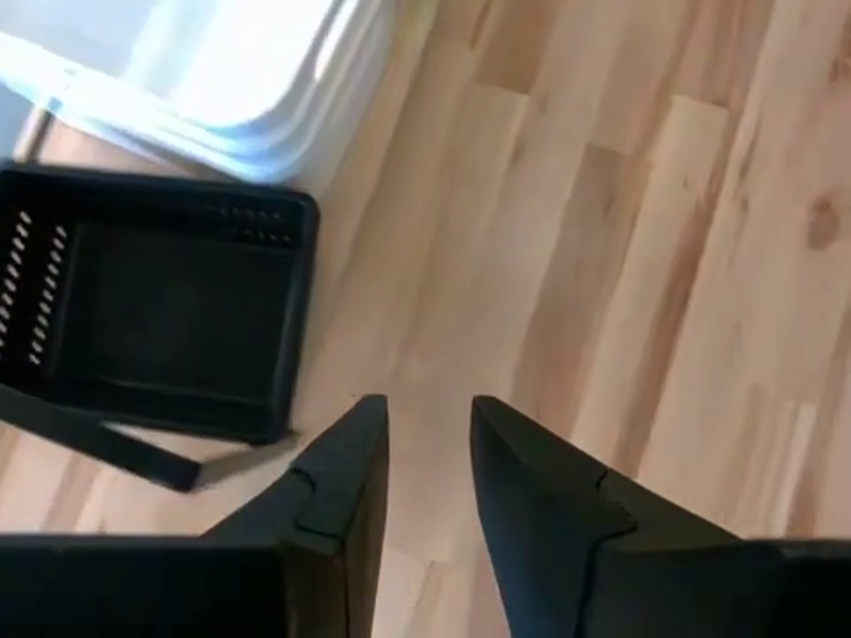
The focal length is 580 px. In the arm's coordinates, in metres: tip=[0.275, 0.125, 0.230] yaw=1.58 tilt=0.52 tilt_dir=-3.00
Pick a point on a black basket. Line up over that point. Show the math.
Black basket: pixel (144, 303)
Spot straight below the gripper: (435, 424)
Gap right in the image ≈ -0.167 m
Gap up in the image ≈ 0.070 m
Image right, in the arm's axes = (cos(yaw), sin(yaw)) = (cos(1.58), sin(1.58)) = (-0.009, 1.000)
Image up, in the arm's axes = (-sin(yaw), cos(yaw)) = (-1.000, -0.009)
Move = gap right × image right + gap up × image up = -0.167 × (-0.009, 1.000) + 0.070 × (-1.000, -0.009) = (-0.068, -0.168) m
Target = tip + move = (0.275, 0.125) + (-0.068, -0.168) = (0.207, -0.043) m
Distance to move = √((-0.068)² + (-0.168)²) = 0.181 m
Lined up before the move (within 0.02 m)? 0.181 ≥ 0.02, so no
